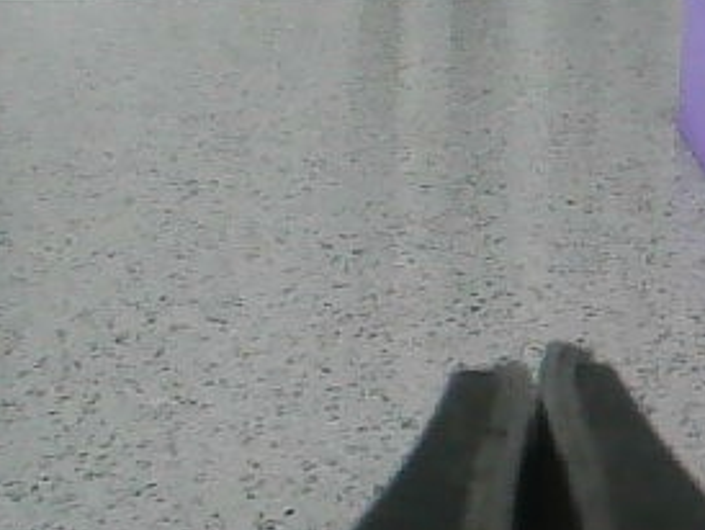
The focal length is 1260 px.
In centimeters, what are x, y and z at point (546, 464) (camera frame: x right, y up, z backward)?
(1.7, -1.7, -10.8)

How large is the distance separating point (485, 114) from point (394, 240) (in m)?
0.115

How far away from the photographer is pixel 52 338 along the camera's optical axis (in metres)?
0.337

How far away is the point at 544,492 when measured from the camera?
0.358 ft

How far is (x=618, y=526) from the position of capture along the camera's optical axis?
8.6 cm

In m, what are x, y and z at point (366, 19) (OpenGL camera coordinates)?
(0.006, 0.118, -0.602)

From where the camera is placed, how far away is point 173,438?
0.292 meters

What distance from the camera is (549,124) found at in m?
0.460

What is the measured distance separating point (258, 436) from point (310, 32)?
12.97 inches

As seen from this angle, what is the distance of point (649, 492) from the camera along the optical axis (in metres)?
0.091

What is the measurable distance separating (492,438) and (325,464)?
17.9cm

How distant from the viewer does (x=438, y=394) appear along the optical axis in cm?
30.0

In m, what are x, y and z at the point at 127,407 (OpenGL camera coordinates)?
(-0.051, -0.032, -0.306)

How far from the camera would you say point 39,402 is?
31.1cm

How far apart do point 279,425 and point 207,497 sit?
2.8cm

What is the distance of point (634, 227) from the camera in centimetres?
37.6

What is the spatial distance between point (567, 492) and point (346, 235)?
0.288m

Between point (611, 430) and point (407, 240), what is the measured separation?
27.7cm
